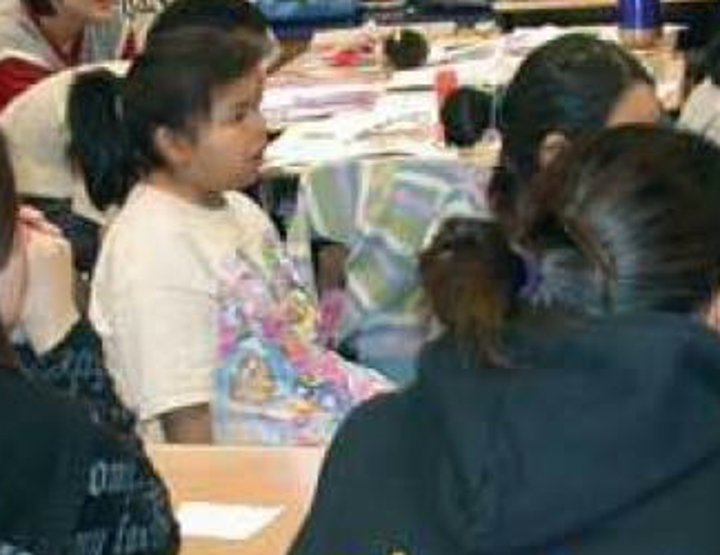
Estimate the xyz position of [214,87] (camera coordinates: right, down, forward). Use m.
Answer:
(-0.21, -0.27, 2.74)

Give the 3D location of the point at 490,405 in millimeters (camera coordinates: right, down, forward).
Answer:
(88, 87, 1279)

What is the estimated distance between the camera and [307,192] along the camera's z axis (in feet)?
9.96

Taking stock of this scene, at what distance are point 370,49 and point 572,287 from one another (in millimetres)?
3975

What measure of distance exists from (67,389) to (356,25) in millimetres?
4350

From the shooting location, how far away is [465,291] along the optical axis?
4.64ft

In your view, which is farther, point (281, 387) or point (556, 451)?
point (281, 387)

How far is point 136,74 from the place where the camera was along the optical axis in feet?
9.23

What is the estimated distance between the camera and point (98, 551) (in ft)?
5.55

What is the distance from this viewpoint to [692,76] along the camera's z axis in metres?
3.64

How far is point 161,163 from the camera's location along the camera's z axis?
2.77 meters

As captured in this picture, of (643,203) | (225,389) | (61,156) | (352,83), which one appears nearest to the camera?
(643,203)

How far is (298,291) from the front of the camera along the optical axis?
9.36ft

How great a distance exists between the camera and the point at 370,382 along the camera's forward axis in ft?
9.16

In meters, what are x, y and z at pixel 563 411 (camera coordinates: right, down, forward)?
(0.14, 0.09, 1.25)

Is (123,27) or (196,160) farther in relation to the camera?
(123,27)

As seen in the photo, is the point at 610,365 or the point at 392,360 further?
the point at 392,360

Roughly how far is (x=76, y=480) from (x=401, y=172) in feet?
4.72

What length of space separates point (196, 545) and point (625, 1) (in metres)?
3.35

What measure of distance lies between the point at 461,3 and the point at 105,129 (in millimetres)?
3424

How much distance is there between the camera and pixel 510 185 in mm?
2632

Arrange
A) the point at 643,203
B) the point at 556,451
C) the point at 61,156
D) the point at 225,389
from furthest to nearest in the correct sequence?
the point at 61,156 → the point at 225,389 → the point at 643,203 → the point at 556,451

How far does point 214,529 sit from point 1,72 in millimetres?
2719
